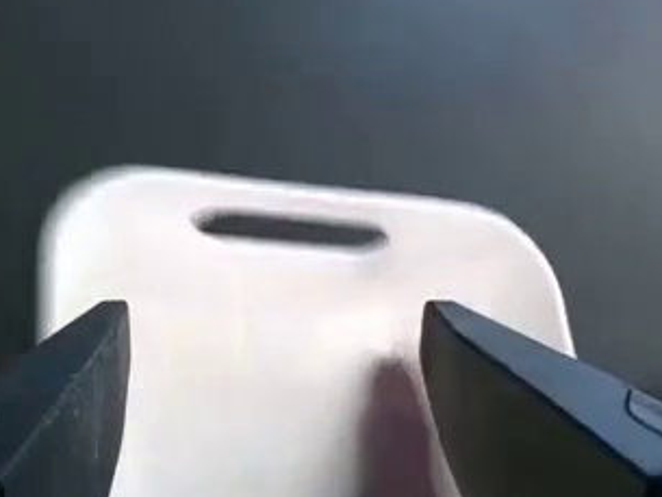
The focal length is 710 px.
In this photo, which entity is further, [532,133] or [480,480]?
[532,133]

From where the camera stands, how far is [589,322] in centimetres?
32.8

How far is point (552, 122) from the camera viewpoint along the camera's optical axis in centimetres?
36.8

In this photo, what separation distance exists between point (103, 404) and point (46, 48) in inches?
9.21

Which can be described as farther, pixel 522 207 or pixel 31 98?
pixel 522 207

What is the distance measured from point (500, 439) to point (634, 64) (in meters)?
0.375

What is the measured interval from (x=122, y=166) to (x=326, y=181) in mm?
87

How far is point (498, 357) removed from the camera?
8.9cm

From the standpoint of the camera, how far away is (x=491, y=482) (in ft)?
0.299

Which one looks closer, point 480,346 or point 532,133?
point 480,346

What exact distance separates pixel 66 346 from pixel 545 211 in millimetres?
292

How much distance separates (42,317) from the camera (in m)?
0.233

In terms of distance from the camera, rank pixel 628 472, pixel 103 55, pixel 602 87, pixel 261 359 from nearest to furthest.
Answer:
pixel 628 472 → pixel 261 359 → pixel 103 55 → pixel 602 87

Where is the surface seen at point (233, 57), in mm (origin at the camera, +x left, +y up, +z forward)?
(44, 85, 311)

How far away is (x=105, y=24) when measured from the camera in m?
0.291

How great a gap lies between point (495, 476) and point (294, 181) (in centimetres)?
21.8

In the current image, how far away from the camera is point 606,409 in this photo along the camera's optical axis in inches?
3.00

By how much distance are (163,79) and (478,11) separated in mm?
179

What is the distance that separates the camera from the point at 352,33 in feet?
1.124

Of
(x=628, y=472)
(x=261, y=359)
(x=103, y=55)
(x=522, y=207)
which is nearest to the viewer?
(x=628, y=472)

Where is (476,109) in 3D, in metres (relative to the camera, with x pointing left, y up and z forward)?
(-0.068, 0.067, 0.353)

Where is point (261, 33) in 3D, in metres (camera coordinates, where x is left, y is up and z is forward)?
(0.033, 0.099, 0.321)

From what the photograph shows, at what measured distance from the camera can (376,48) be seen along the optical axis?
345 mm
